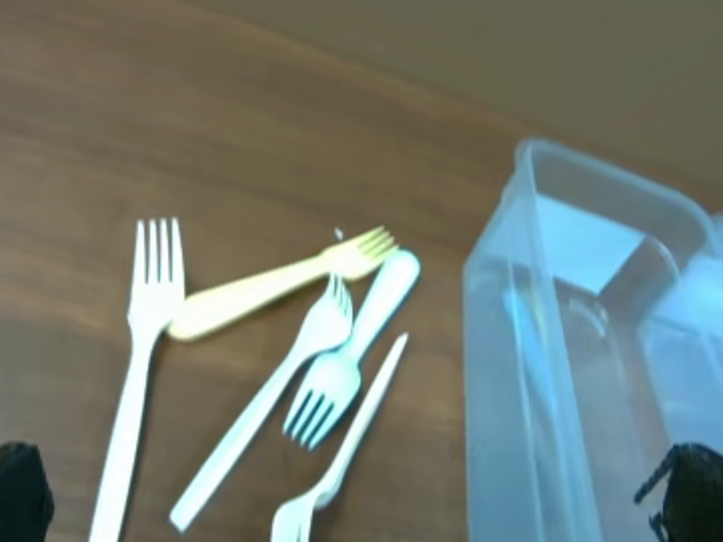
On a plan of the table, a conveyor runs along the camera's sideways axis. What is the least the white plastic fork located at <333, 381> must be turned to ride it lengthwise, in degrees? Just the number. 66
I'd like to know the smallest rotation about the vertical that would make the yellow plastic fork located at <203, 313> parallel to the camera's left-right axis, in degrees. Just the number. 44
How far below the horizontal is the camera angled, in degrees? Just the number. 41
